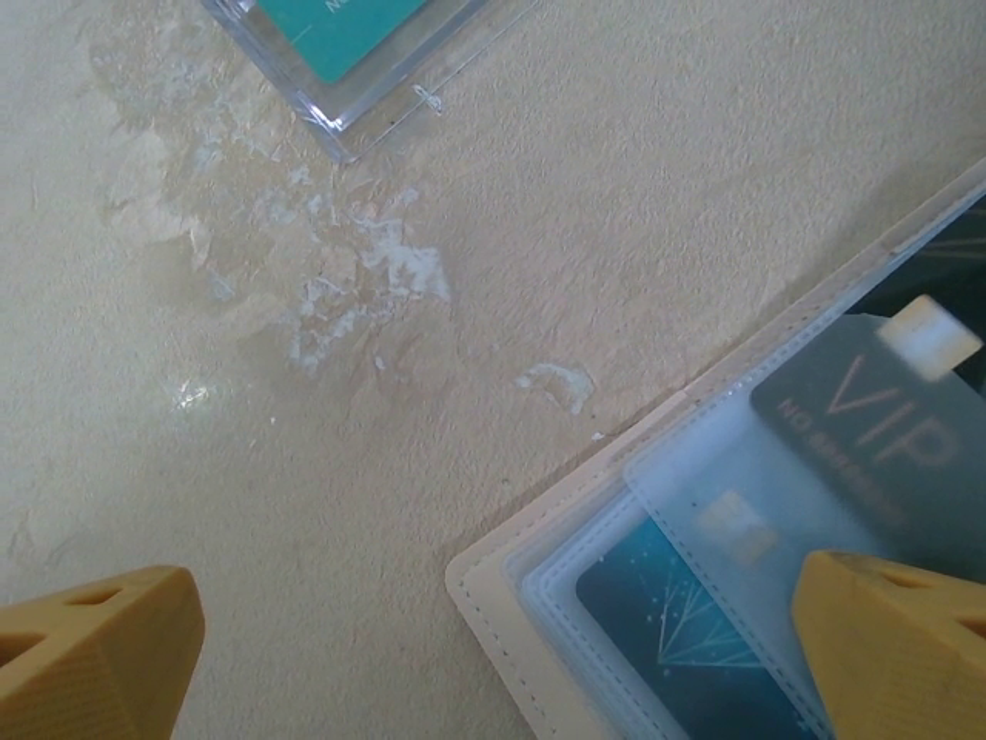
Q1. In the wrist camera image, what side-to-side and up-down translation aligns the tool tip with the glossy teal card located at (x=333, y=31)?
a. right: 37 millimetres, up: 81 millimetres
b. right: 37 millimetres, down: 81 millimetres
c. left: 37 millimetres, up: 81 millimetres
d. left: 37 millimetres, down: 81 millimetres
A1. c. left: 37 millimetres, up: 81 millimetres

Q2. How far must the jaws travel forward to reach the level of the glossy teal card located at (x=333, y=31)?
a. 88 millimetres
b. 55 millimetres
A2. a. 88 millimetres

